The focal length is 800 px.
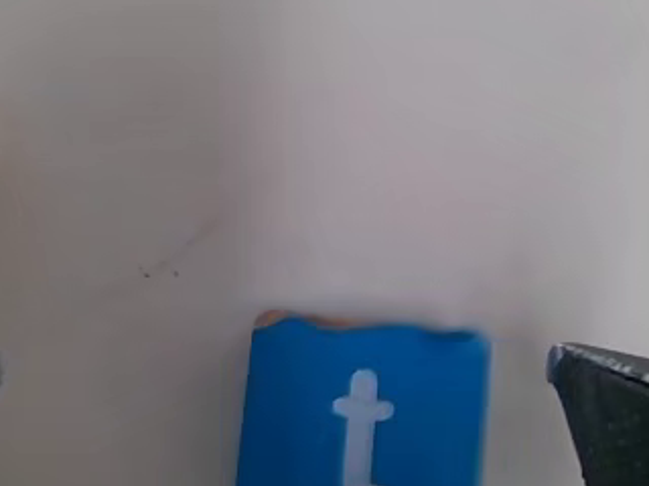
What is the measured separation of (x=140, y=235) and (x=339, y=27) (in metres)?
0.04

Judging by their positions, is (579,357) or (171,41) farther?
(171,41)

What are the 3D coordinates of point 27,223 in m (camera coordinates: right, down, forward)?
(-0.044, -0.003, 0.115)

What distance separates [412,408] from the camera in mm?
105

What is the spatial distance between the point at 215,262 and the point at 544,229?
0.05 m

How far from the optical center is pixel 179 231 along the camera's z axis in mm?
118

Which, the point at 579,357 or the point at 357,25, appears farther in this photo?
the point at 357,25

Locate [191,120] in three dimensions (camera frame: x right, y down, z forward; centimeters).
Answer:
(-2.1, -1.9, 12.3)

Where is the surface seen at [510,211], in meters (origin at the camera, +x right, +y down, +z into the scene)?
(0.027, -0.004, 0.123)

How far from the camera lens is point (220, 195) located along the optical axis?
12.0cm

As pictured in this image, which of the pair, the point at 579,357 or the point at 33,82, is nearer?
the point at 579,357

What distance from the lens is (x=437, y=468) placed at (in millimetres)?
104

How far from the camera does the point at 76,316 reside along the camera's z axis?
112mm

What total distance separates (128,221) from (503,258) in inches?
2.17

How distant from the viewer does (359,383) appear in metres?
0.10

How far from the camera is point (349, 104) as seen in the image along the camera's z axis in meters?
0.13

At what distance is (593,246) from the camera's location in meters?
0.12

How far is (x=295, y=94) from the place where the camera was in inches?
4.95

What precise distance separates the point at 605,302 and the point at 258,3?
69 millimetres

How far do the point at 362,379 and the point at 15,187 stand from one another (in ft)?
0.19

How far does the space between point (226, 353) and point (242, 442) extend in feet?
0.05
